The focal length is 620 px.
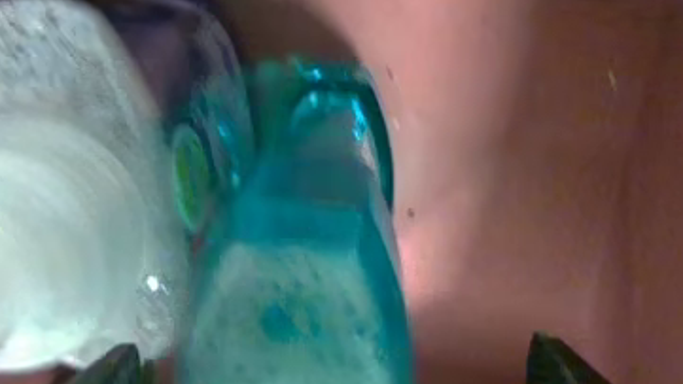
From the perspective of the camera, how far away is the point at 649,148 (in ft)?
0.659

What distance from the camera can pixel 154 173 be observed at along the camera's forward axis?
11.6cm

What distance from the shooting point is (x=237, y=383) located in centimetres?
8.4

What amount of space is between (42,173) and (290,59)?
0.124 m

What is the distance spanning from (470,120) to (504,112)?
0.46 inches

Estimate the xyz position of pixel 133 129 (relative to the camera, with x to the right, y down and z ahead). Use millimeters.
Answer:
(-39, -12, 112)

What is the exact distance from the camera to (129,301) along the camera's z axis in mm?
113

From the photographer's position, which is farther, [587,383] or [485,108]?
[485,108]

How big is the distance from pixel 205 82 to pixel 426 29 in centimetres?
8.3

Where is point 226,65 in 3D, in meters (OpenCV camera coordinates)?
(-0.034, -0.037, 0.177)

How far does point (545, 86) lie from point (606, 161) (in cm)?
3.5

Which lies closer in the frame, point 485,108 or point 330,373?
point 330,373

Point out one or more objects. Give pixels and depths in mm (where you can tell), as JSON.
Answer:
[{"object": "translucent teal bottle", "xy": [288, 286]}, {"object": "container", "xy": [526, 139], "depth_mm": 214}]

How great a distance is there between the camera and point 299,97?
196 mm

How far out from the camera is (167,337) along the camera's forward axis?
12.8cm

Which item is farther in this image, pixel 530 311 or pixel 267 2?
pixel 530 311

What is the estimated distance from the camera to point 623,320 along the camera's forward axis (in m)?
0.206

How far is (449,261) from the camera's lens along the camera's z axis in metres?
0.232
